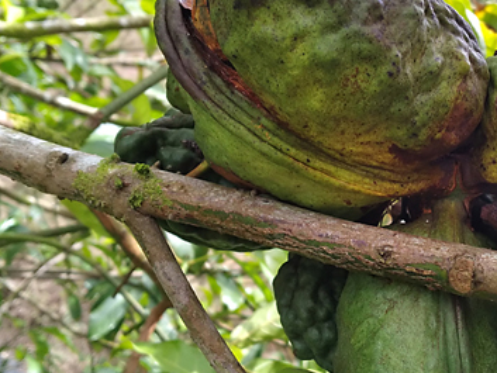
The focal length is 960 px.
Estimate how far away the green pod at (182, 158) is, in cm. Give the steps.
Opposite edges: (168, 111), (252, 251)
Actual size ≈ 6.1 cm
Size in pixels = √((252 - 168)² + (251 - 111)²) = 163 px
Distance = focal length · actual size / size in pixels = 960 · 6.1 / 163 = 35.9 cm
